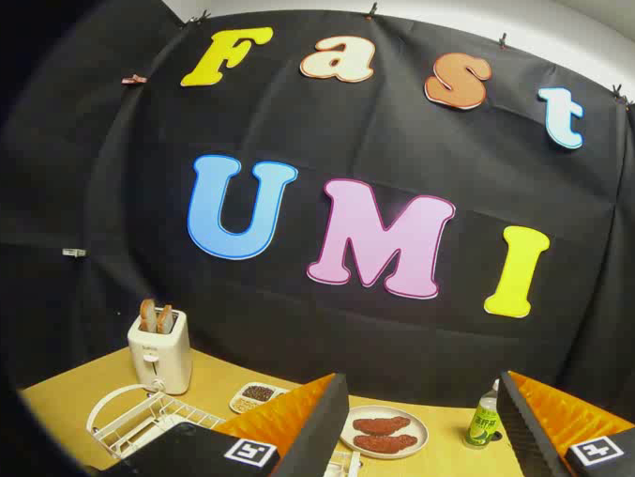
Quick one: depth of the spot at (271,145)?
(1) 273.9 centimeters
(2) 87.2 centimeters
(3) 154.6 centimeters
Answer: 2
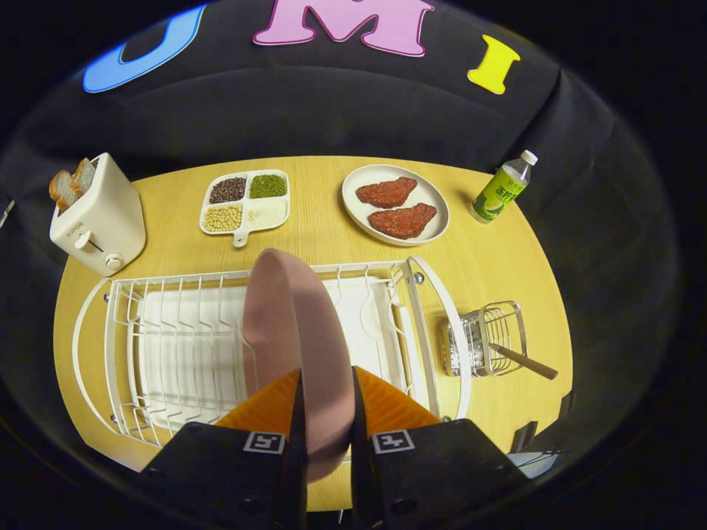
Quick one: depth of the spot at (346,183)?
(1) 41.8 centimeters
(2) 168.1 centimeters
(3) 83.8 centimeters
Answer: 1
